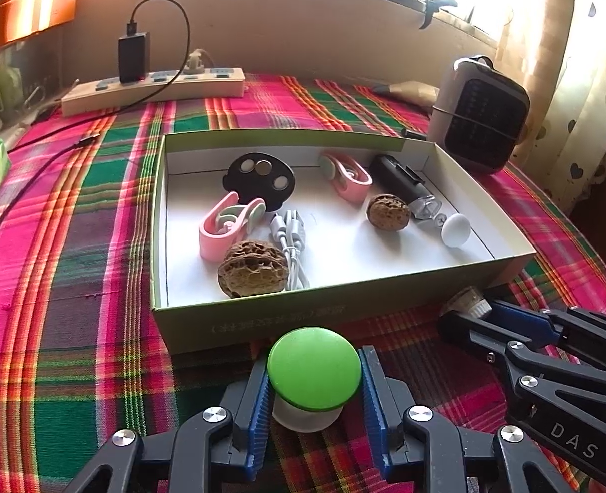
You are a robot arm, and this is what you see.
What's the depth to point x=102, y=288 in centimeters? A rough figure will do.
14

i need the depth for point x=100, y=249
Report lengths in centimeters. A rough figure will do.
16

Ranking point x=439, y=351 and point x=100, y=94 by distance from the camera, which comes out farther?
point x=100, y=94

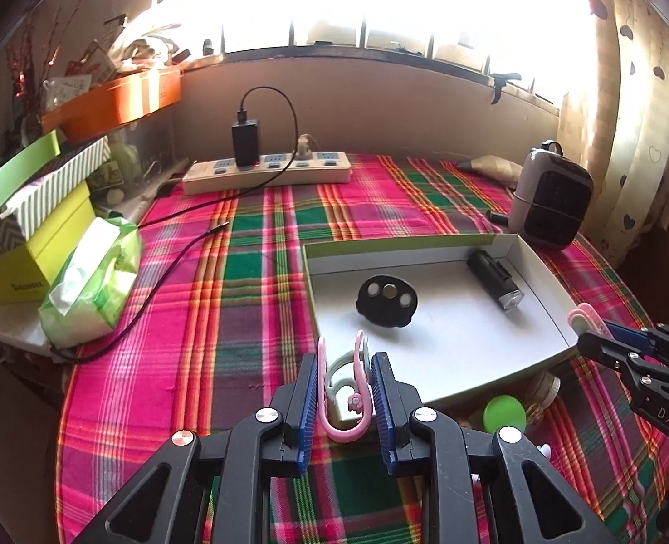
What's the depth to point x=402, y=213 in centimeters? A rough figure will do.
34

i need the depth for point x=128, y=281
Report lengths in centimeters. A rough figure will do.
22

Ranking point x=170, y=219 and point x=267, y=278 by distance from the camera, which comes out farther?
point x=170, y=219

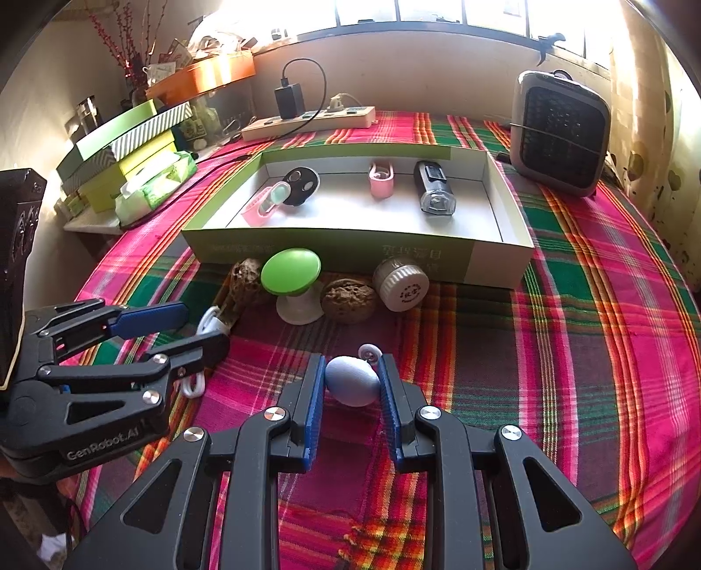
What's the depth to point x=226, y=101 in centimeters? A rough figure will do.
47

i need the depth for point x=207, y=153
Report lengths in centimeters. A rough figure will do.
46

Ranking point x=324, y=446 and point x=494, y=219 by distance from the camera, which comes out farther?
point x=494, y=219

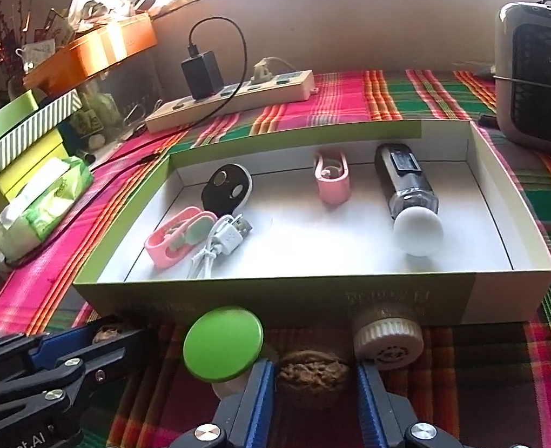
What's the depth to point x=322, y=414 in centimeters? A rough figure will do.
11

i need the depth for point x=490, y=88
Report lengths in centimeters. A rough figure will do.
36

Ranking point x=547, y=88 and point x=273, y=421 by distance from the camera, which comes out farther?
point x=547, y=88

